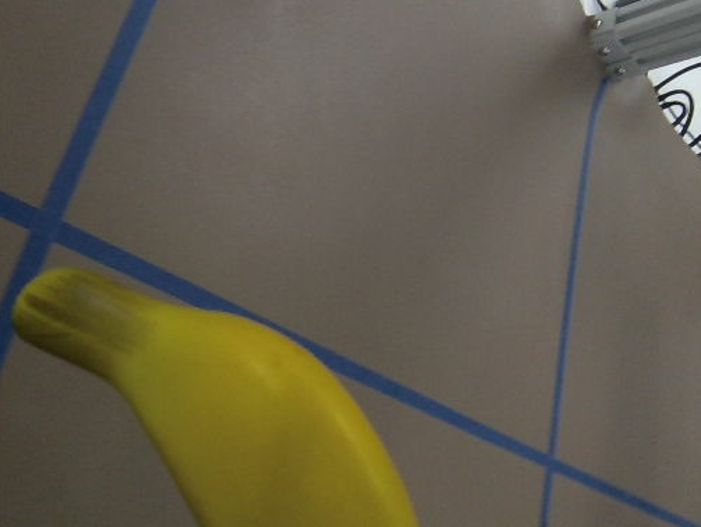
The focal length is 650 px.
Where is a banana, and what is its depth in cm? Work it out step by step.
Position in the image: (288, 480)
Edges: (173, 476), (314, 358)
Apparent size = √((314 − 173)² + (476 − 358)²) = 184 px
Physical size ≈ 3.4 cm
Depth = focal length × physical size ÷ apparent size = 650 × 3.4 ÷ 184 = 12.0 cm
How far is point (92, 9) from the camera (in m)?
0.30
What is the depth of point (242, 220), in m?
0.34
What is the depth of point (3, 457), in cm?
25.7
